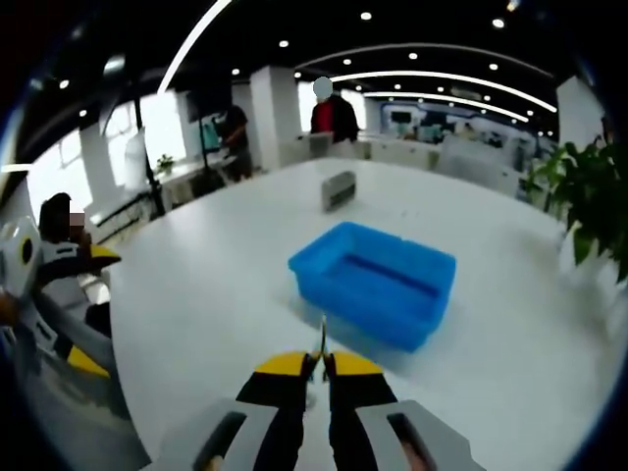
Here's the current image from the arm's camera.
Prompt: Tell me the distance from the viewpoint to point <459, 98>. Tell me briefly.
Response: About 314.5 cm.

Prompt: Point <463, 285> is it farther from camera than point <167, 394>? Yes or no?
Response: Yes

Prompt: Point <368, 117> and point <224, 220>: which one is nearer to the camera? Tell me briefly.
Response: Looks like point <224, 220>.

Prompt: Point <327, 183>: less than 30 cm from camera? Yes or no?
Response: No

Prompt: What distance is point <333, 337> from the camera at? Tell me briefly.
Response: Close to 20.9 cm.

